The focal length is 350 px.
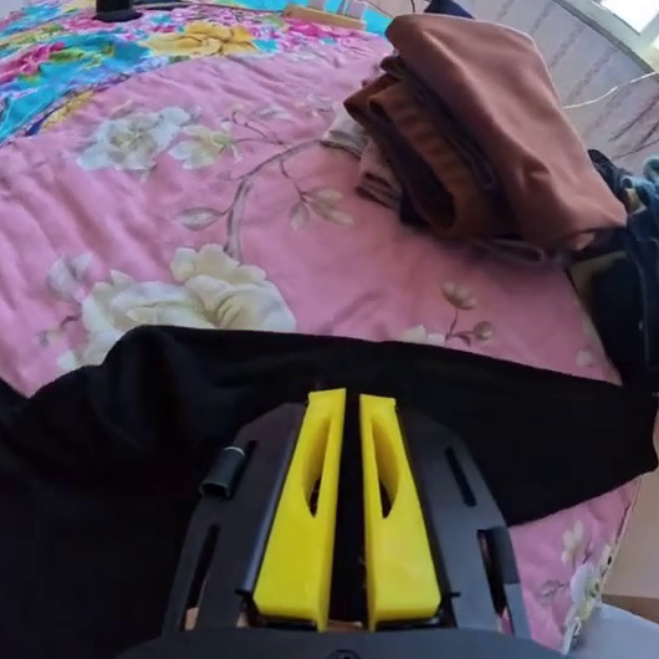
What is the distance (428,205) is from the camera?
0.35 meters

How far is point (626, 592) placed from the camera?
0.74 m

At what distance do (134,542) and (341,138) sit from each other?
457 mm

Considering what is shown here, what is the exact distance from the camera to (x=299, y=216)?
0.35 meters

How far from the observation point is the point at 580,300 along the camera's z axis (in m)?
0.42

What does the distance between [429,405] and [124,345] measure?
0.24 meters

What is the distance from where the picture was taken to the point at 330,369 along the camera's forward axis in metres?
0.26

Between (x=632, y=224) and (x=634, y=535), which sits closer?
(x=632, y=224)

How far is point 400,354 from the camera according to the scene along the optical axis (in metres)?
0.28

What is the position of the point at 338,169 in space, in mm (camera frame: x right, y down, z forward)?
(8, -183, 384)

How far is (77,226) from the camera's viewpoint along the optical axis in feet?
0.95

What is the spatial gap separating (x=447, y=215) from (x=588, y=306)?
275 mm

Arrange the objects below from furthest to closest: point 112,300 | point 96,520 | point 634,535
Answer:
point 634,535 → point 112,300 → point 96,520

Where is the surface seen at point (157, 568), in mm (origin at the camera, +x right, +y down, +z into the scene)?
(-122, 155, 185)

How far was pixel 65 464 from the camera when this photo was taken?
0.20 metres

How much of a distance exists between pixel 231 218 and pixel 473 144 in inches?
10.13

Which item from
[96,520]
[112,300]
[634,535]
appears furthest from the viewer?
[634,535]

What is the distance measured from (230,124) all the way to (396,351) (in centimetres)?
33.9

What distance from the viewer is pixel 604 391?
317 millimetres

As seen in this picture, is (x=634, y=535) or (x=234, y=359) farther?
(x=634, y=535)

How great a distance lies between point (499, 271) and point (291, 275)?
24.3 centimetres

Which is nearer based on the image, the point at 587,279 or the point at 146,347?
the point at 146,347

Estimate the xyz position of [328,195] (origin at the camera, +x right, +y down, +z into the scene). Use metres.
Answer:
(-0.002, -0.143, 0.366)
